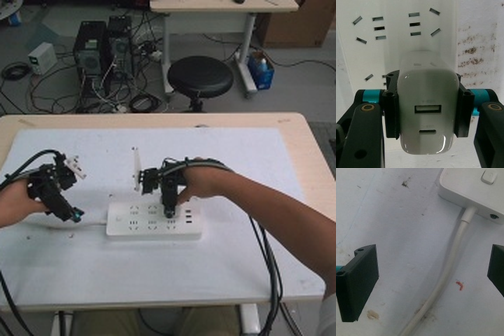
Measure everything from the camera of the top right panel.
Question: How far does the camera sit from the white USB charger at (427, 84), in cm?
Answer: The camera is 8.0 cm from the white USB charger at (427, 84).

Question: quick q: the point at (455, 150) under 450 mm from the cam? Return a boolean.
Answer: True

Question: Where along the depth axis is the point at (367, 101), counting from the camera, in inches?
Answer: Around 3.4 in.

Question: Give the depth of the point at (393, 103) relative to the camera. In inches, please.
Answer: 3.2 in, roughly.

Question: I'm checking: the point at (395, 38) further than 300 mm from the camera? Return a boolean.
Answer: False

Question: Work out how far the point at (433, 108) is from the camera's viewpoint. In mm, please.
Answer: 86 mm or so.

